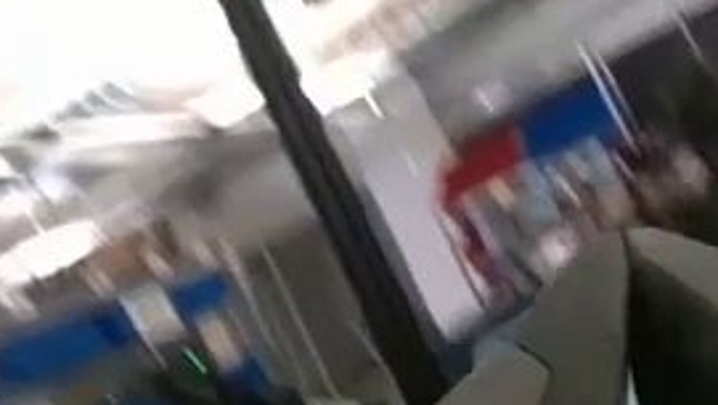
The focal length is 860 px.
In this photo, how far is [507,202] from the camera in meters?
2.874

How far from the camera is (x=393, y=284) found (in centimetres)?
81.8

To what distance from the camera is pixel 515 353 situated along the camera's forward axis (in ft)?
0.241

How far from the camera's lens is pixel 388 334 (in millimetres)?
819

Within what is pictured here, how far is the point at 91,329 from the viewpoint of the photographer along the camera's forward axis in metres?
3.962

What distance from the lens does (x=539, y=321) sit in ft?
0.259

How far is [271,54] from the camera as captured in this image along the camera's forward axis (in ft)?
2.762

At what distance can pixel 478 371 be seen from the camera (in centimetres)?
7.2

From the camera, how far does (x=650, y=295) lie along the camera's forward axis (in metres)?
0.087
